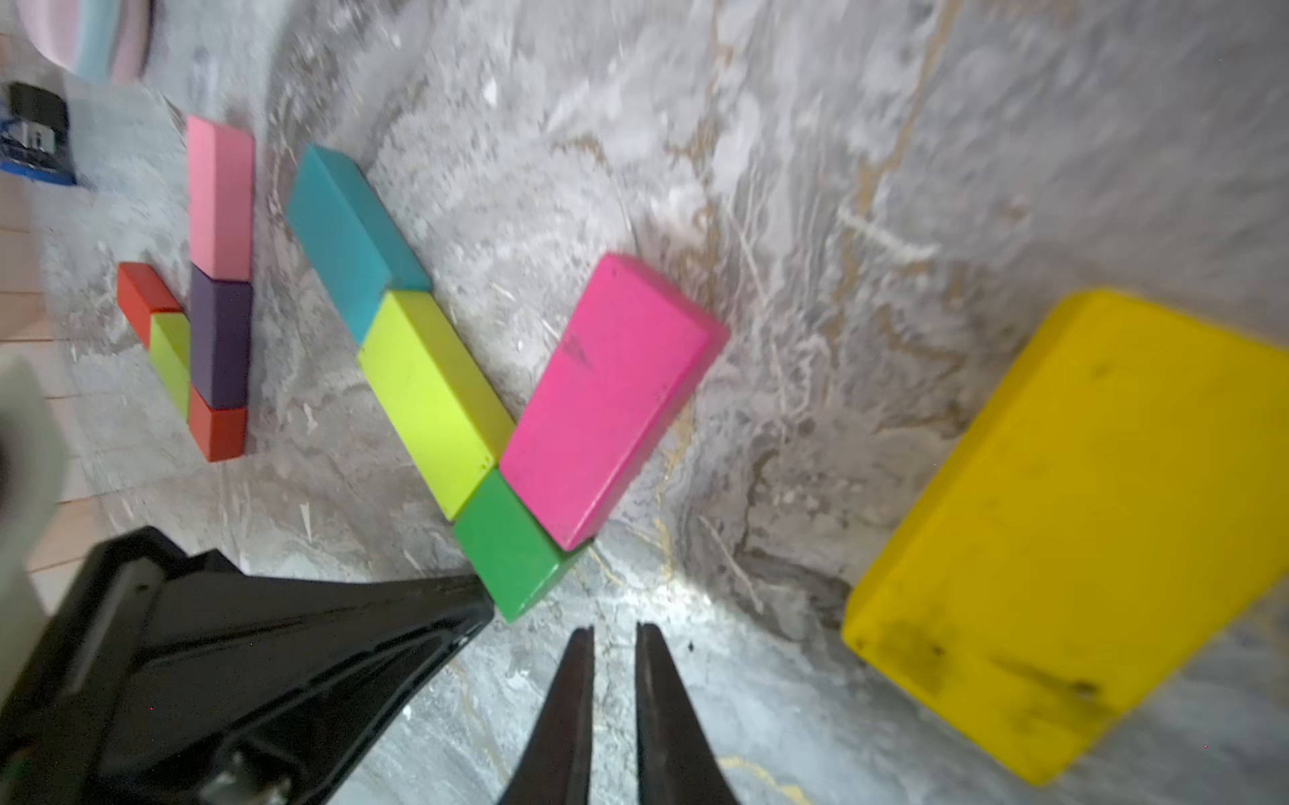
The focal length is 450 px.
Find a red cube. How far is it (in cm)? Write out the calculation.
Position in the image: (217, 431)
Opposite edges: (188, 423), (245, 426)
Apparent span = √((245 − 188)² + (426 − 423)²) = 57 px
Actual span ≈ 3.2 cm
Depth = focal length × actual span / apparent span = 450 × 3.2 / 57 = 25.3 cm
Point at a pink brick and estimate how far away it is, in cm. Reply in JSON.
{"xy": [219, 194], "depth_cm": 19.5}
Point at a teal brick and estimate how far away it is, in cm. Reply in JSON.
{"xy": [348, 237], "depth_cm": 14.2}
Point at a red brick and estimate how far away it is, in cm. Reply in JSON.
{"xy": [142, 296], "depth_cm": 26.6}
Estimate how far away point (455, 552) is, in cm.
15.8
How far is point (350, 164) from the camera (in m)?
0.15
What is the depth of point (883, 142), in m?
0.08
